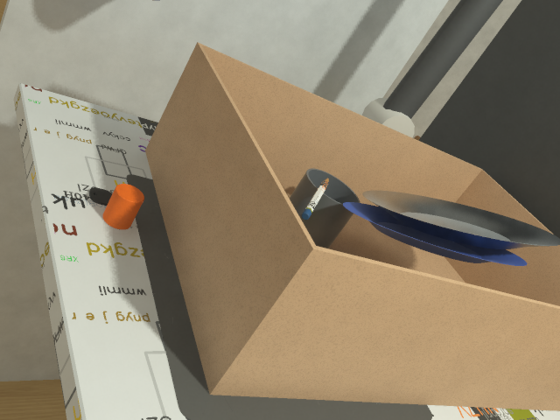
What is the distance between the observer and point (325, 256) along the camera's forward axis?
39.7 centimetres

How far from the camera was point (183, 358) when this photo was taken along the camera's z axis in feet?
1.560

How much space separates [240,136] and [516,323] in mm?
346

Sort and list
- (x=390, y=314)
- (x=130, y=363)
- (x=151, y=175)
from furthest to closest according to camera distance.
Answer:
(x=151, y=175) > (x=390, y=314) > (x=130, y=363)

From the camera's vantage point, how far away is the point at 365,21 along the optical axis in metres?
1.120

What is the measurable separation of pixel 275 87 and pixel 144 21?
0.327 metres

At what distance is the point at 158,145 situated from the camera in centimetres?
70.8

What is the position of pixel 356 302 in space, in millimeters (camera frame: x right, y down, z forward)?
(64, 77, 445)

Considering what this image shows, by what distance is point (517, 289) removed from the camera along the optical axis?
889 mm

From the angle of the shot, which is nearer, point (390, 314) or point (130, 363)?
point (130, 363)

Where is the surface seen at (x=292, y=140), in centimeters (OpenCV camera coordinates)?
(1.9, -10.6, 81.6)

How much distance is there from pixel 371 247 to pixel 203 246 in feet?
1.368

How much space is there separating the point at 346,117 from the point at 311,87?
0.372 meters

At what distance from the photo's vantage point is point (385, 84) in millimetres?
1258

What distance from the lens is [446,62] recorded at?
89.6 cm

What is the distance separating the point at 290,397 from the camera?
1.656 feet

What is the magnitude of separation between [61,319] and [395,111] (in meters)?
0.675

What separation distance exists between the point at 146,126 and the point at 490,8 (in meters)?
0.576

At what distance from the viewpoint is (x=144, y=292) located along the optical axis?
1.701 ft

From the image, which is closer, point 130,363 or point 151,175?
point 130,363

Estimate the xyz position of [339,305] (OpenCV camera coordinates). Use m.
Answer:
(0.049, 0.079, 0.440)

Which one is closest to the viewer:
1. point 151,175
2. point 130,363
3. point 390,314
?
point 130,363
